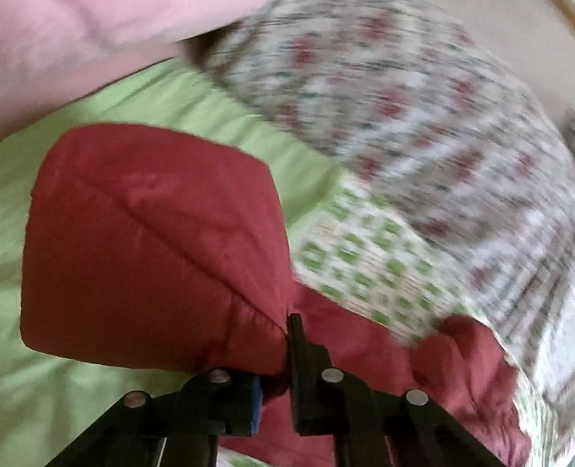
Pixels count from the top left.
Tell me the distance between the camera and point x=366, y=312. -> 33.2 centimeters
How far into the scene is point x=219, y=463, counting from the camera? -> 13.9 centimeters
How far into the scene is point x=443, y=345, counting from the camera? -> 28.4 centimeters
Say the depth of point x=384, y=196. -> 42.2 centimeters
Camera-to-point x=267, y=161 range? -> 38.6 centimeters
Depth to point x=261, y=87, please. -> 39.6 centimeters
Estimate the camera's range to point x=143, y=377. -> 15.6 centimeters
